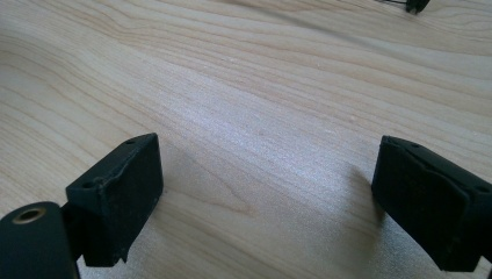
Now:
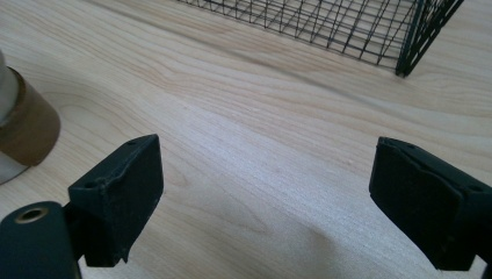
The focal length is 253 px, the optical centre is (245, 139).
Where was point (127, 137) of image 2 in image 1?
[70, 102]
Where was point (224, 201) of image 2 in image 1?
[194, 175]
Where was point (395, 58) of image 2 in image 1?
out of view
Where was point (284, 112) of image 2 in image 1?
[269, 61]
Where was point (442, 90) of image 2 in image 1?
[464, 27]
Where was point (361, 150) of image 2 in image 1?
[365, 104]
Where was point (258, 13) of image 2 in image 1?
out of view
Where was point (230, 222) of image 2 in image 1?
[201, 201]
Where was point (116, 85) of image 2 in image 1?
[56, 36]
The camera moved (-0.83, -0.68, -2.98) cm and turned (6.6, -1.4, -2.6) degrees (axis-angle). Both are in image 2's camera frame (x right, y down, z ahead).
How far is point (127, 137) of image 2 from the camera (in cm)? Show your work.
In image 1: (70, 102)
Lens distortion: small
With the camera's turn undone = (70, 102) rotated by (-6.6, 1.4, 2.6) degrees = (82, 124)
Shift in x = 82 - 127 = -45 px
Pixels from centre = 82 - 245 = -163 px
Depth = (focal length * move right - pixels from centre * move ahead) / shift = (253 * (-0.83) - (-163) * (-2.98)) / (-45) = (-209.99 - 485.74) / (-45) = -695.73 / (-45) = 15.5 cm
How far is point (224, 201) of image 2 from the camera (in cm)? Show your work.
In image 1: (194, 175)
Lens distortion: small
With the camera's turn undone = (194, 175) rotated by (-6.6, 1.4, 2.6) degrees = (197, 203)
Shift in x = 197 - 224 = -27 px
Pixels from centre = 197 - 245 = -48 px
Depth = (focal length * move right - pixels from centre * move ahead) / shift = (253 * (-0.83) - (-48) * (-2.98)) / (-27) = (-209.99 - 143.04) / (-27) = -353.03 / (-27) = 13.1 cm
